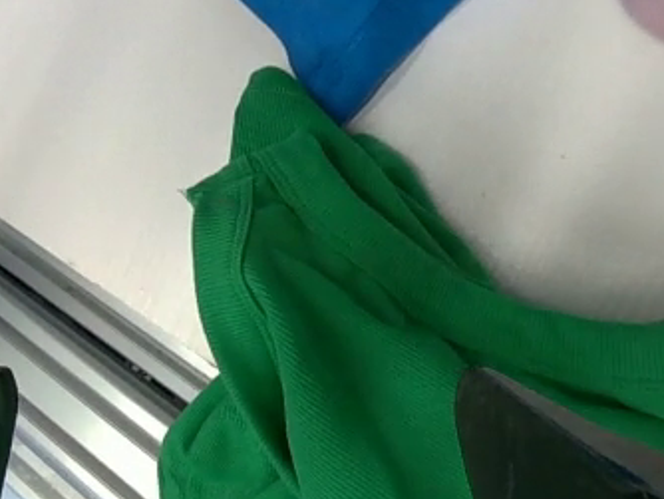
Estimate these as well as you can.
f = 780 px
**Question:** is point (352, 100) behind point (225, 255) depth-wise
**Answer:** yes

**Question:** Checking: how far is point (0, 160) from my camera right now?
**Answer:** approx. 0.436 m

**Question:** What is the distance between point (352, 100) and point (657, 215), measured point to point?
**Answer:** approx. 0.129 m

